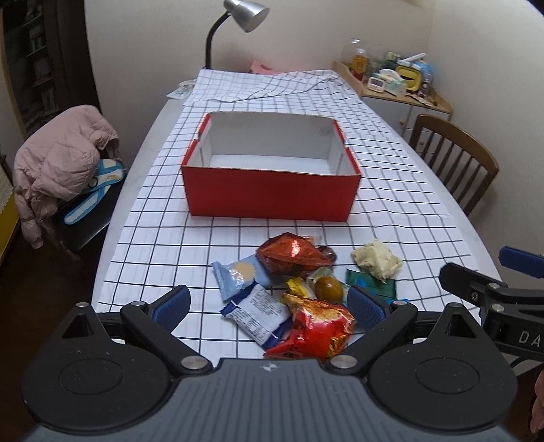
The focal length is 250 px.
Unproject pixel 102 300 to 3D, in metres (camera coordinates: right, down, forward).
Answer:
(-0.255, 0.113, 0.317)

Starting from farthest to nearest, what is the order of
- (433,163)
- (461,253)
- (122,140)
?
(122,140)
(433,163)
(461,253)

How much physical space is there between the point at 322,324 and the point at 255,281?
0.395 ft

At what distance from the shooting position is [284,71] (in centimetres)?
113.6

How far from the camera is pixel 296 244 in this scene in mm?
313

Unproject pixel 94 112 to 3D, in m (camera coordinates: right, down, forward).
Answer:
(-0.809, -0.525, 0.884)

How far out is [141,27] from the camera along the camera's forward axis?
81.5 centimetres

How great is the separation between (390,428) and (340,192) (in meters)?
0.382

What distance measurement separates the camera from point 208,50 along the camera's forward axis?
870 mm

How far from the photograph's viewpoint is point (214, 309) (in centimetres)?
33.0

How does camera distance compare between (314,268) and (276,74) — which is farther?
(276,74)

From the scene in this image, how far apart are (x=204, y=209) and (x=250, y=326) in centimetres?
22.1

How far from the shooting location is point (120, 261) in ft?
1.204

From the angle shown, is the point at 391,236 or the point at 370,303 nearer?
the point at 370,303

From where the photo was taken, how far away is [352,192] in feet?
1.299

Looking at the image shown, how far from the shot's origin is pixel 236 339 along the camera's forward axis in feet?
0.993

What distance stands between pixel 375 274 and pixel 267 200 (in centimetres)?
20.6

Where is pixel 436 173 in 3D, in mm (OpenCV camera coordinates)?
(812, -257, 1028)

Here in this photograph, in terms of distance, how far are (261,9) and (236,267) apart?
91.5 cm

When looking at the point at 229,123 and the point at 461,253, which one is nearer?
the point at 461,253

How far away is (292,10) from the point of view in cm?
89.3

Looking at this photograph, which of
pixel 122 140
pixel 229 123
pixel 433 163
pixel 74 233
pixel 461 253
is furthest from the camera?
pixel 122 140

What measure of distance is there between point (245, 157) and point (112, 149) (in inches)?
34.84
